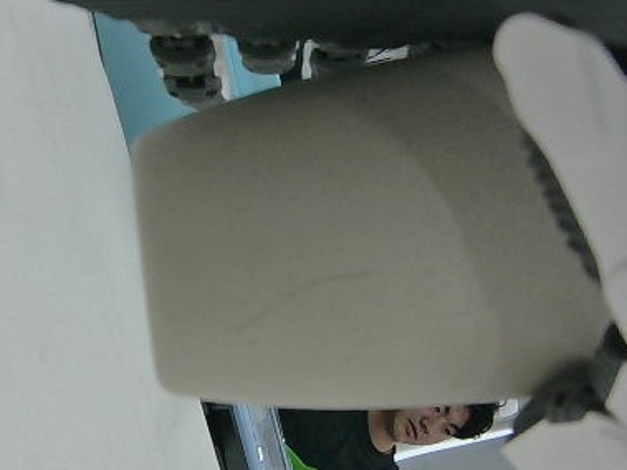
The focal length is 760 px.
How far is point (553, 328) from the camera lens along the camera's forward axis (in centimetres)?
11.3

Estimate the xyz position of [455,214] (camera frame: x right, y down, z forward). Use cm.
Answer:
(2.1, -0.3, 11.4)

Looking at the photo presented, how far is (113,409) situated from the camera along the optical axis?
1.293 feet

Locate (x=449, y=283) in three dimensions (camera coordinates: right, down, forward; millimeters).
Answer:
(20, 7, 114)

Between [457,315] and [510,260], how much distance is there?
0.036 feet

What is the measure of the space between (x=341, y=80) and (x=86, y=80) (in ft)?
1.283

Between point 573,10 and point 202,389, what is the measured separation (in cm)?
8.6

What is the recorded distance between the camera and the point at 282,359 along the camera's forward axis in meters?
0.123

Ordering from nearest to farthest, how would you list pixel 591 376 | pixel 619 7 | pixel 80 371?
1. pixel 619 7
2. pixel 591 376
3. pixel 80 371

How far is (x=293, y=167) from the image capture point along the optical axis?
0.121 m

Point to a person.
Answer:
[382, 455]

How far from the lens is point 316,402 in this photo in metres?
0.128

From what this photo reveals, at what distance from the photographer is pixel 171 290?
0.417ft

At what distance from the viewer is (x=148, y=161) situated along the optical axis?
0.133 meters

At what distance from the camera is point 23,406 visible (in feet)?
0.958

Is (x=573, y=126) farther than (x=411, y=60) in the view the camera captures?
No

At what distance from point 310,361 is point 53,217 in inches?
11.01

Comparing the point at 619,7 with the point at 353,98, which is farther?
the point at 353,98
